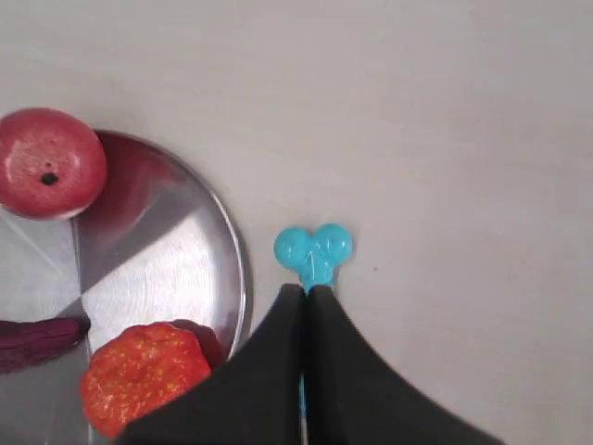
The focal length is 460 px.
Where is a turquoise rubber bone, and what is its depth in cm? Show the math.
Position in the image: (311, 255)
Opposite edges: (279, 261), (351, 254)
Size in the image = √((351 - 279)² + (261 - 254)²) = 72 px
Actual size ≈ 5.5 cm
Depth = focal length · actual size / size in the image = 460 · 5.5 / 72 = 35.1 cm
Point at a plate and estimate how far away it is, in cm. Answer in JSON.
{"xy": [151, 254], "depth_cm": 37.0}
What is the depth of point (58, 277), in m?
0.368
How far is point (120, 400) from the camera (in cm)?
29.4
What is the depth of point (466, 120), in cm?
39.1
